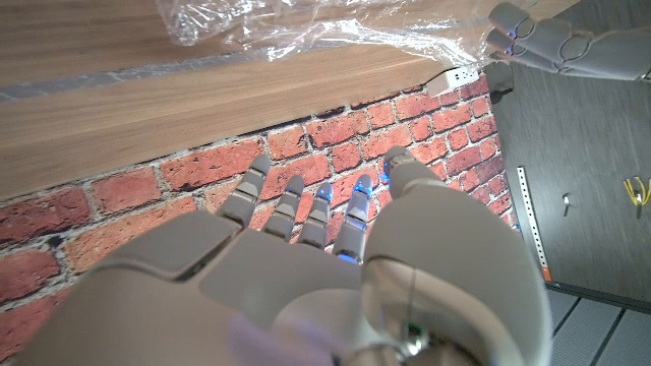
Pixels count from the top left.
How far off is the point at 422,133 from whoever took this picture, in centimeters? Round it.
Close to 69 cm.

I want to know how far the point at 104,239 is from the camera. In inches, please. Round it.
It's roughly 15 in from the lens.

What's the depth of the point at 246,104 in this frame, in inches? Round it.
It's about 13 in away.

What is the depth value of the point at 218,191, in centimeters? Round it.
About 44 cm.

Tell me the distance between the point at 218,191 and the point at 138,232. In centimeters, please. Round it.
approx 14 cm

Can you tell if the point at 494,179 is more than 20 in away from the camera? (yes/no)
yes

